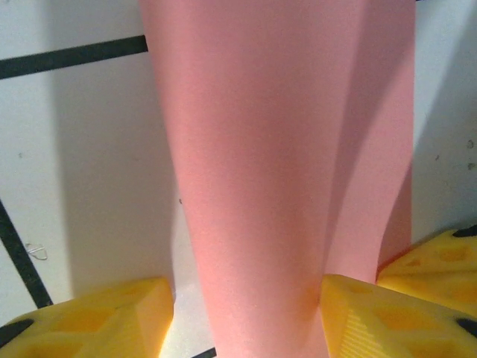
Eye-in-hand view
### How much distance separates the camera from the paper at (x=276, y=149), in cm? Number only.
9

### Where is the paper at (x=276, y=149) left-right relative to the gripper fingers, and how far, in cm? Number only. Positive means right.
1

